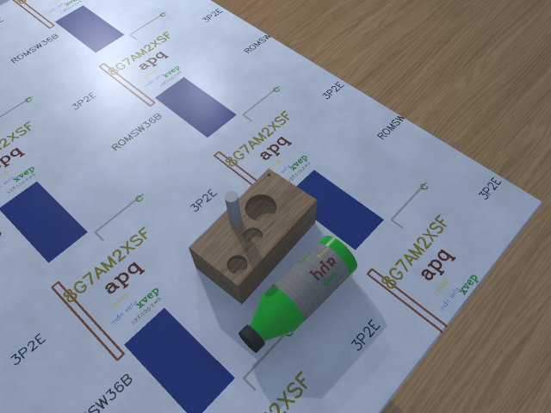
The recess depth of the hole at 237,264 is 10 millimeters.
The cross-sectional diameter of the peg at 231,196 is 15 millimeters.
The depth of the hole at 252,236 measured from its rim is 6 millimeters.
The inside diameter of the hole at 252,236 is 23 millimeters.
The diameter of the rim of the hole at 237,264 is 24 millimeters.
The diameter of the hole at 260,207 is 39 millimeters.
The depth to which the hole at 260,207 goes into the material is 14 millimeters.
